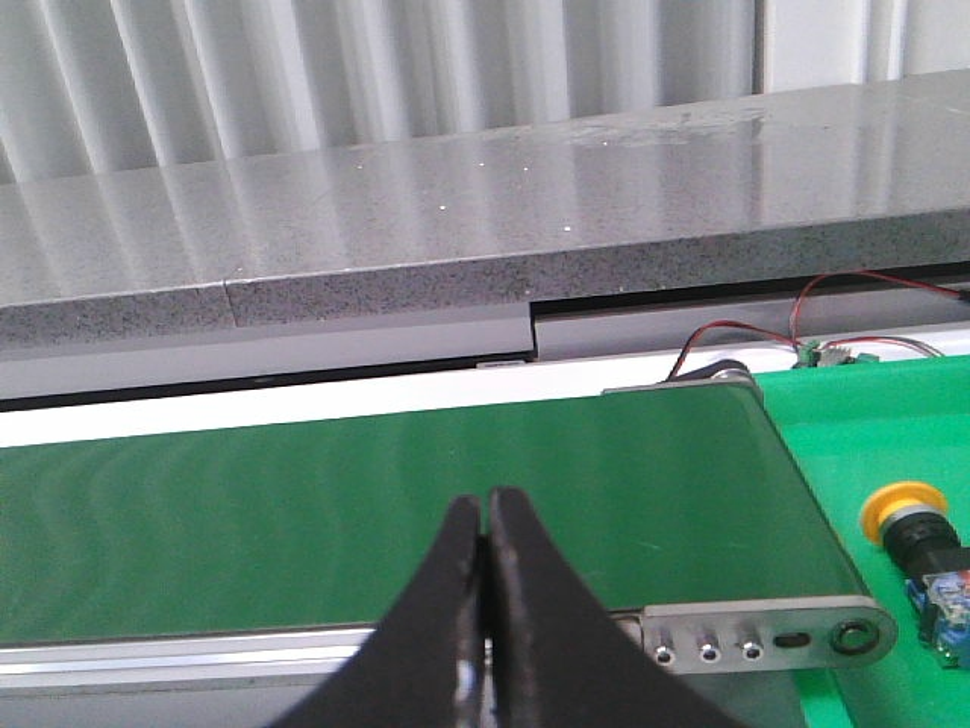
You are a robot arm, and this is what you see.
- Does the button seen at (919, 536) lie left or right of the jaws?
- Right
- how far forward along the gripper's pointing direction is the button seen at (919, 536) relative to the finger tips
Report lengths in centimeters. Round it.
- Approximately 18 centimetres
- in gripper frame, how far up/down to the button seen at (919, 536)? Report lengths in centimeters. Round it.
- 12 centimetres down
